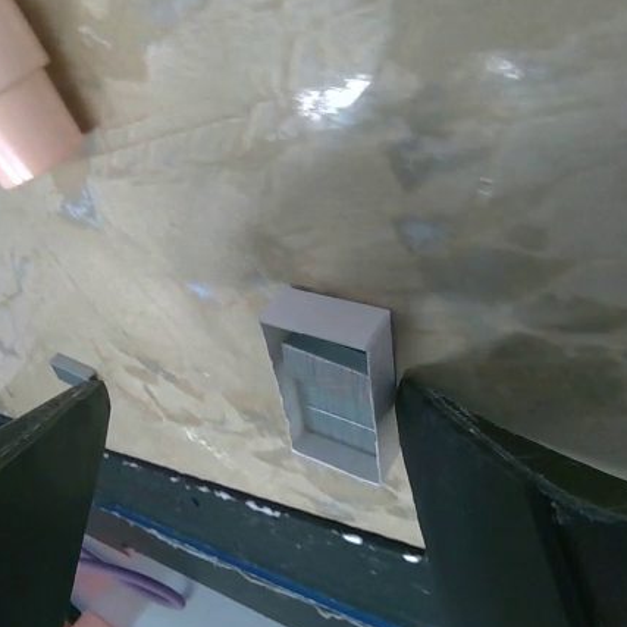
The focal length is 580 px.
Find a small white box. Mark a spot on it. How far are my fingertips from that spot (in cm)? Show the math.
Where the fingertips would meet: at (251, 394), depth ≈ 14.9 cm
Small white box: at (328, 344), depth ≈ 14.1 cm
Ahead = object depth - fingertip depth = 14.1 - 14.9 = -0.8 cm
Right of the fingertips ≈ 1.9 cm
Down from the fingertips ≈ -1.3 cm
Total distance = sqrt(ahead^2 + right^2 + down^2) = sqrt((-0.8)^2 + 1.9^2 + (-1.3)^2) = 2.4 cm
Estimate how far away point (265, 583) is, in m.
0.286
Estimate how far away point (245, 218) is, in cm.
14.3
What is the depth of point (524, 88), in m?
0.089
